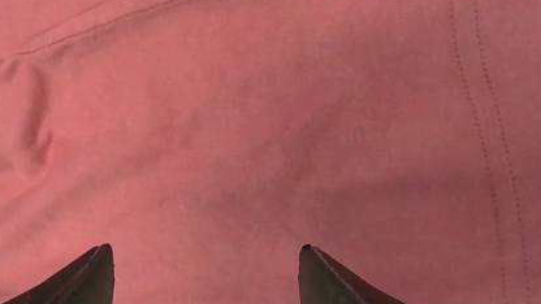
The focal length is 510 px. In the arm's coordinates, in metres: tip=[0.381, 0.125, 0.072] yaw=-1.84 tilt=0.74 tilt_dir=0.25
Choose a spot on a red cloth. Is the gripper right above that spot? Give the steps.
Red cloth: at (278, 65)
Where the gripper would land: (269, 208)
Gap right in the picture ≈ 0.003 m
Gap up in the picture ≈ 0.055 m
Picture right, in the arm's axes = (cos(yaw), sin(yaw)) = (cos(-1.84), sin(-1.84)) = (-0.266, -0.964)
Picture up, in the arm's axes = (-sin(yaw), cos(yaw)) = (0.964, -0.266)
Move = gap right × picture right + gap up × picture up = 0.003 × (-0.266, -0.964) + 0.055 × (0.964, -0.266) = (0.052, -0.018) m
Goal = tip + move = (0.381, 0.125) + (0.052, -0.018) = (0.433, 0.107) m
Distance to move = √(0.052² + (-0.018)²) = 0.055 m
Lined up (within 0.02 m)? 0.055 ≥ 0.02, so no
